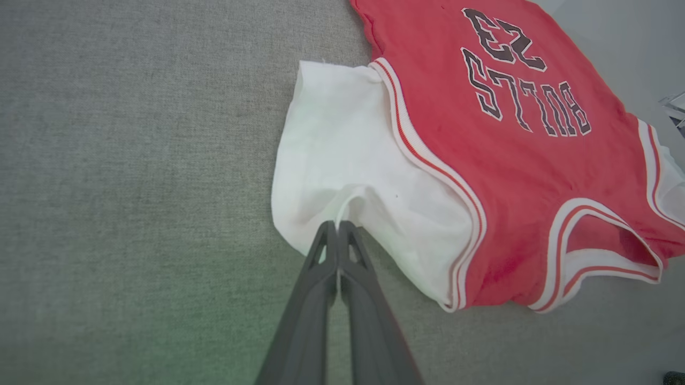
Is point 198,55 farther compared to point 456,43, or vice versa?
point 456,43

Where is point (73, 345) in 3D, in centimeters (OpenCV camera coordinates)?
(-10.1, 6.1, 9.1)

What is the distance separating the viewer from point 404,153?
155mm

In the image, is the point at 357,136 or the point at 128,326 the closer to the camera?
the point at 128,326

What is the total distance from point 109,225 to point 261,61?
11.4cm

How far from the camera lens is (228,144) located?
13.2 centimetres

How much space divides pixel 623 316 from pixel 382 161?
21.8cm

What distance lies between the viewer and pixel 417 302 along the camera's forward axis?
0.454ft

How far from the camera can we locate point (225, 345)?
108mm

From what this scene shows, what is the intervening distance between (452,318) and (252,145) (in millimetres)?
142

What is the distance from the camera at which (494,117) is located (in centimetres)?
19.7

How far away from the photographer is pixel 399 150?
156mm

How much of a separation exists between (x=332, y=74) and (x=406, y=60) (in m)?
0.066

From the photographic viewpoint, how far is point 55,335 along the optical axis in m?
0.090

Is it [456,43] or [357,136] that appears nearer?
[357,136]

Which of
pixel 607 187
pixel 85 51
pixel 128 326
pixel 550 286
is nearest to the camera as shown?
pixel 128 326

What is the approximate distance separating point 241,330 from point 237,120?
10.1 centimetres

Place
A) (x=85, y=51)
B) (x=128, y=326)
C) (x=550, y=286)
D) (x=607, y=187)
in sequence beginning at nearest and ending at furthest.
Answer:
(x=128, y=326)
(x=85, y=51)
(x=550, y=286)
(x=607, y=187)

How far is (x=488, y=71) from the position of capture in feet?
0.716

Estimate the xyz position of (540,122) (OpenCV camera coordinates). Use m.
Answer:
(0.169, -0.053, 0.218)

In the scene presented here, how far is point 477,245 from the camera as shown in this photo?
0.459 ft

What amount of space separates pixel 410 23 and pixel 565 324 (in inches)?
9.60

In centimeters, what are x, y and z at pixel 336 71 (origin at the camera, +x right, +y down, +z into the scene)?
(-0.3, -6.6, 15.2)
